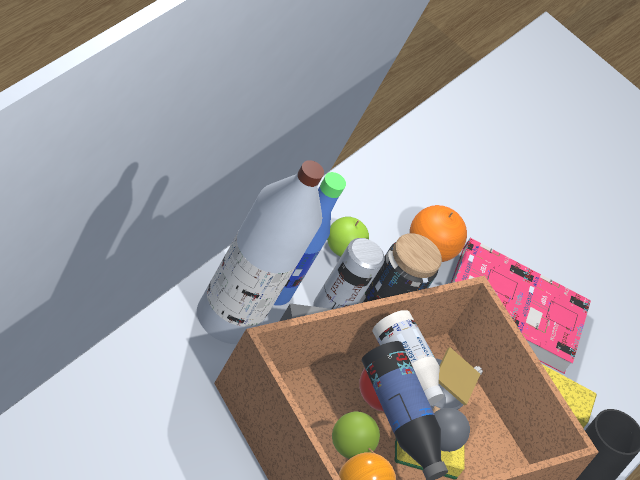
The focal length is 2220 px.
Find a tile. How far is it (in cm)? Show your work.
Pixel: (457, 376)
Opposite edges: (441, 362), (472, 389)
Apparent size = √((472 - 441)² + (389 - 362)²) = 41 px
Physical size ≈ 5.7 cm
Depth = focal length × physical size / apparent size = 2220 × 5.7 / 41 = 308.6 cm
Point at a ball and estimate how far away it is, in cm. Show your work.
Pixel: (452, 428)
Opposite edges: (449, 408), (457, 449)
Apparent size = √((457 - 449)² + (449 - 408)²) = 42 px
Physical size ≈ 5.4 cm
Depth = focal length × physical size / apparent size = 2220 × 5.4 / 42 = 285.4 cm
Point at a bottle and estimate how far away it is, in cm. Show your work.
Pixel: (406, 406)
Opposite edges: (389, 420), (428, 403)
Apparent size = √((428 - 389)² + (420 - 403)²) = 43 px
Physical size ≈ 5.5 cm
Depth = focal length × physical size / apparent size = 2220 × 5.5 / 43 = 284.0 cm
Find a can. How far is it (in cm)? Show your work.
Pixel: (351, 275)
Opposite edges: (331, 308), (373, 242)
Apparent size = √((373 - 331)² + (308 - 242)²) = 78 px
Physical size ≈ 11.2 cm
Depth = focal length × physical size / apparent size = 2220 × 11.2 / 78 = 318.8 cm
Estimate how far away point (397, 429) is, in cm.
282.8
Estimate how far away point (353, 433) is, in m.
2.833
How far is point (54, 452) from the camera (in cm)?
274.0
